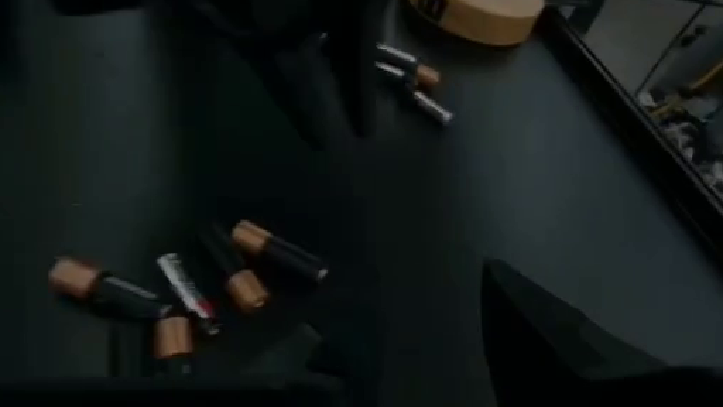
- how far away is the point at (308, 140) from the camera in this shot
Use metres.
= 0.218
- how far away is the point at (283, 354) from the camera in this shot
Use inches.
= 2.6
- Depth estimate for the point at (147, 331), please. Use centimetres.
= 19.4
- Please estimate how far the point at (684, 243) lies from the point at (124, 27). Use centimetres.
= 43.1
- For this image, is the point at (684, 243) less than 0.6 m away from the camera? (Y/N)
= Y
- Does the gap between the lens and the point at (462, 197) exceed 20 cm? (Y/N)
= Y
